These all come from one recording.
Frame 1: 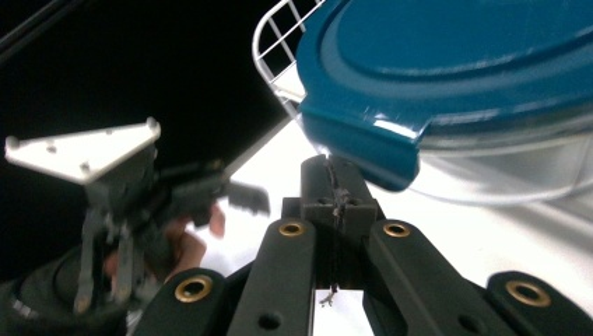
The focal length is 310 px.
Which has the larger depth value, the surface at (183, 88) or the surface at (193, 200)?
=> the surface at (183, 88)
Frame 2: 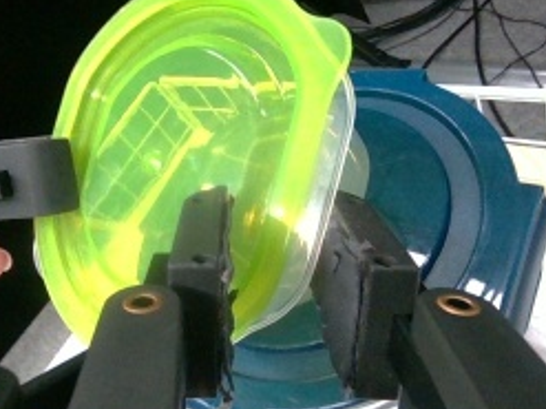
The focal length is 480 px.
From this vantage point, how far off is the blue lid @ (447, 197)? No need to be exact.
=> 7 in
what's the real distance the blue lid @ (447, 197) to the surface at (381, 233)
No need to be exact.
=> 4 in
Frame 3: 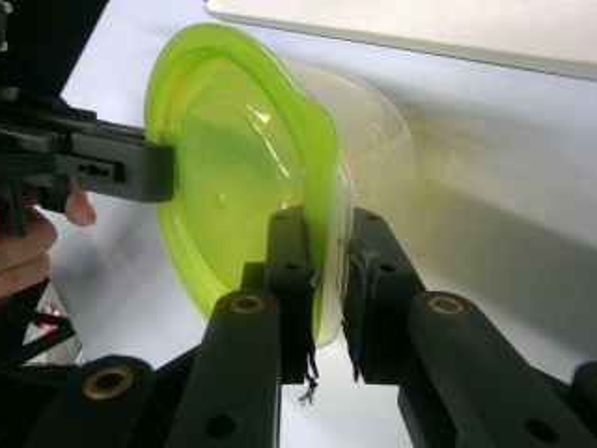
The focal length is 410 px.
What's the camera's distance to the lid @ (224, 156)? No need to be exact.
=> 5 in
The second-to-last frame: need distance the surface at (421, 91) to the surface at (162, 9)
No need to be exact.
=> 4 in
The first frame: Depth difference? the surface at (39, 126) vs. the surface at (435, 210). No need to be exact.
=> 22 in
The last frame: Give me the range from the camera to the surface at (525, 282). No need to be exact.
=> 5 in
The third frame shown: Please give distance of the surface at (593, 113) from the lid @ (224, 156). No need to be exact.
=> 5 in
